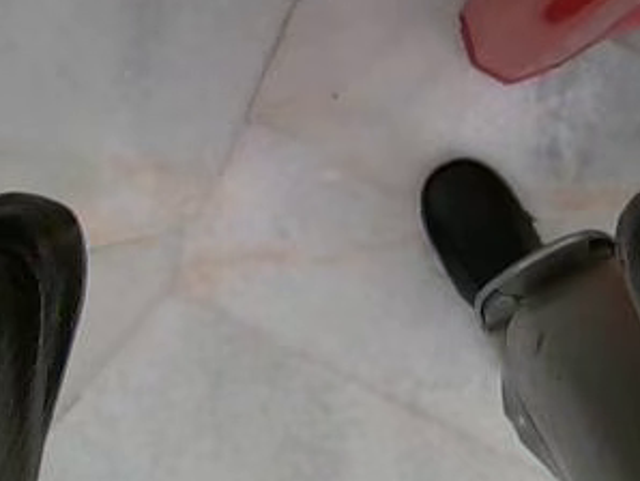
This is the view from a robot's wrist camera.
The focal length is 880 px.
How long would a straight line from the spot at (35,7) to the spot at (316,327) be?
A: 0.12 m B: 0.33 m C: 0.23 m D: 0.16 m
Answer:
B
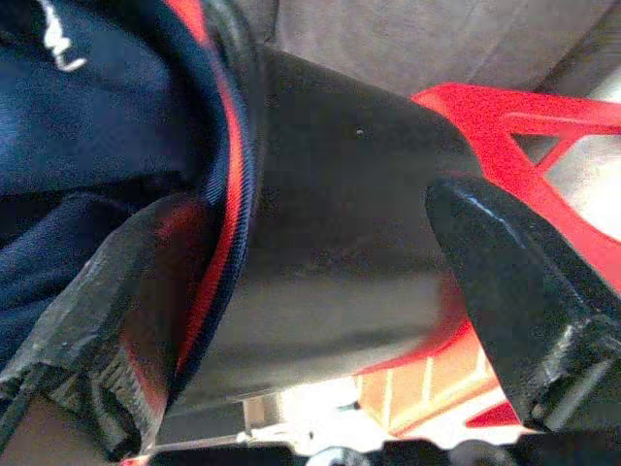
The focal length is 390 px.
How long would a straight line from the spot at (498,272) to the spot at (451,241) be (meters)? No need to be exact.
Answer:
0.02 m
